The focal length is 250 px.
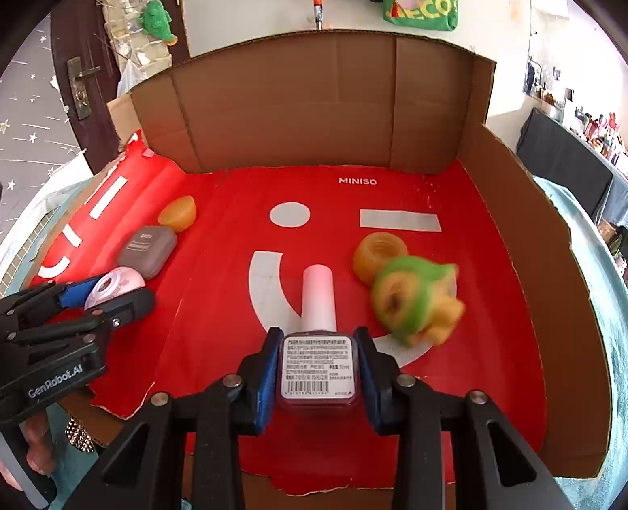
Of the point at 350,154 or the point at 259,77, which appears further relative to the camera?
the point at 350,154

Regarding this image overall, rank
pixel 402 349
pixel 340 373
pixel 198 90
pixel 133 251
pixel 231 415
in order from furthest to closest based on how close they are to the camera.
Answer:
1. pixel 198 90
2. pixel 133 251
3. pixel 402 349
4. pixel 340 373
5. pixel 231 415

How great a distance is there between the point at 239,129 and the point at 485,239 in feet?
0.79

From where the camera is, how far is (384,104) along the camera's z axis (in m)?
0.18

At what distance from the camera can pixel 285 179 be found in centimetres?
23.1

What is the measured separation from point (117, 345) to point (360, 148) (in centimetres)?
26.5

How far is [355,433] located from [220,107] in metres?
0.28

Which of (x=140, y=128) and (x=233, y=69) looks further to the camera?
(x=140, y=128)

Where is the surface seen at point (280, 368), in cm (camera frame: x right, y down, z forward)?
(-1.4, 4.6, 9.2)

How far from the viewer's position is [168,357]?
12.2 cm

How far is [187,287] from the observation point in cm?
15.5

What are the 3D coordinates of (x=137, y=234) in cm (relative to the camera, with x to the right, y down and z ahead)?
(-15.1, -2.0, 17.3)

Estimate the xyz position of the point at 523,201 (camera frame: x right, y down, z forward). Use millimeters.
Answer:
(122, -34, 105)

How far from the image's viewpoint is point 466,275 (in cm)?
14.5

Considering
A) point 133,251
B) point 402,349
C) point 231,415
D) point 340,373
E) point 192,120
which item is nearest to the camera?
point 231,415

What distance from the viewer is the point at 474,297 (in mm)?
132

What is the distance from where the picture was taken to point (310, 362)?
3.67 inches

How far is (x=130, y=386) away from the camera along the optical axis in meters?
0.11

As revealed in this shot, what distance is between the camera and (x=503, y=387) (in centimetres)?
8.8

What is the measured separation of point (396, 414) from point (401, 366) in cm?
5.8

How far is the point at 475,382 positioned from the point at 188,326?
0.17 meters

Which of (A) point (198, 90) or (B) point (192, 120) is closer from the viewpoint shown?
(A) point (198, 90)

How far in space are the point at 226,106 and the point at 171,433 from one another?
0.25 metres
